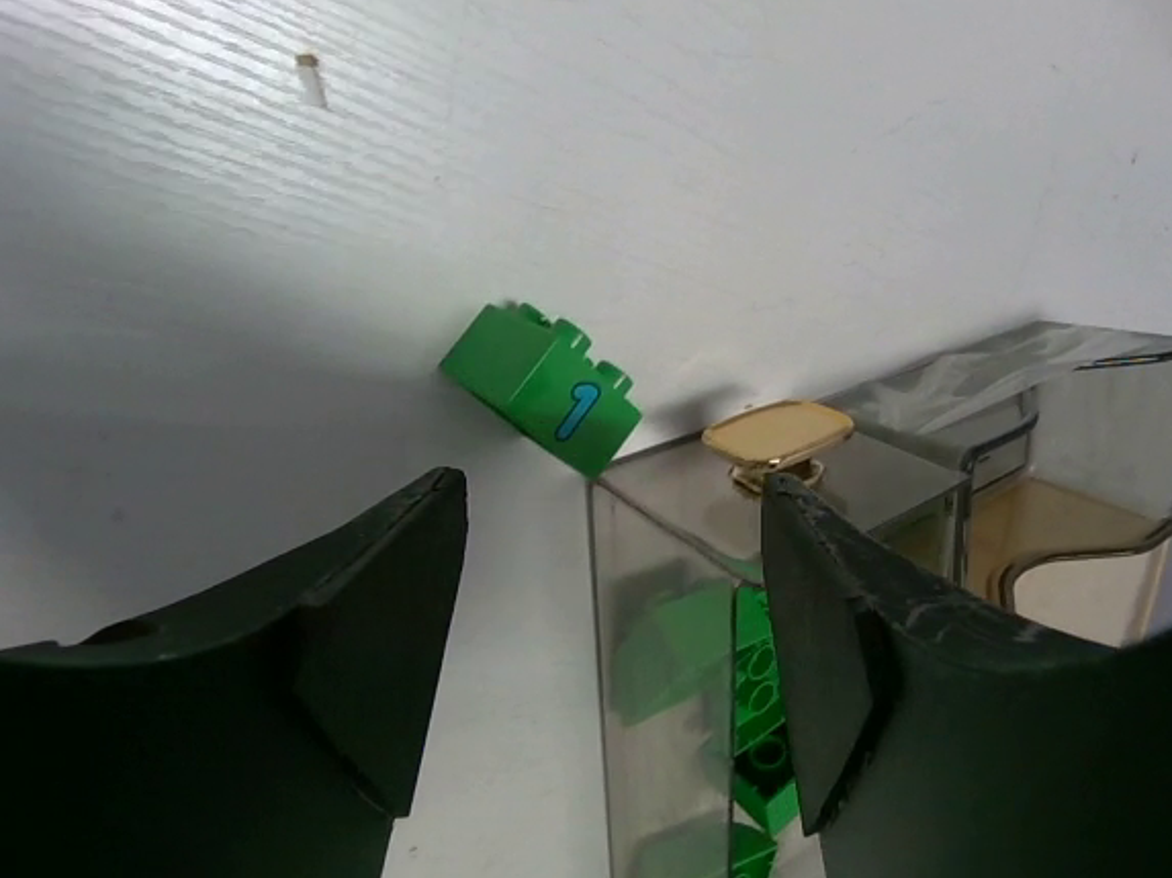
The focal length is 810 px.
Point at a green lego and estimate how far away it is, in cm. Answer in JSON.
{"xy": [520, 361], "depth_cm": 16.7}
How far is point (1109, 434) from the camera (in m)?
0.334
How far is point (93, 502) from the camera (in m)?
0.148
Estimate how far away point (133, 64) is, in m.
0.133
